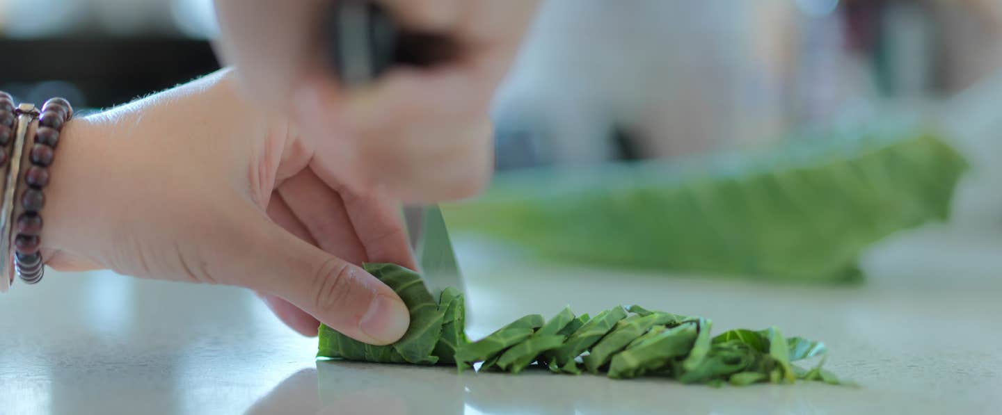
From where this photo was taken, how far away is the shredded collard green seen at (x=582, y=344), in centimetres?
48
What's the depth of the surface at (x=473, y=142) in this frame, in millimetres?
337
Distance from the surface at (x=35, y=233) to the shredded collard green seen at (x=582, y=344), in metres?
0.19
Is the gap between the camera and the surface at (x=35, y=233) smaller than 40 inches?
Yes
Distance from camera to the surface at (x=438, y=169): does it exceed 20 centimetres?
Yes
